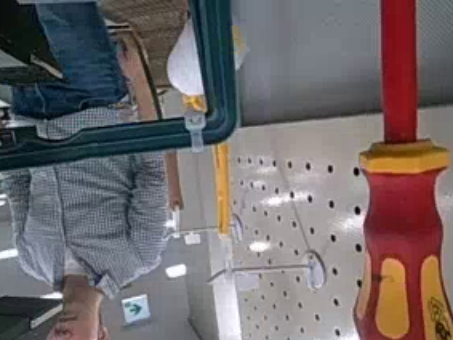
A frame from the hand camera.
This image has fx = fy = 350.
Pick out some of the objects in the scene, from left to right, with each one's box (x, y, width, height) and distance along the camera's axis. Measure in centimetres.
1. green exit sign: [122, 295, 28, 29], 329.7 cm
2. white pegboard hook: [208, 250, 119, 40], 31.8 cm

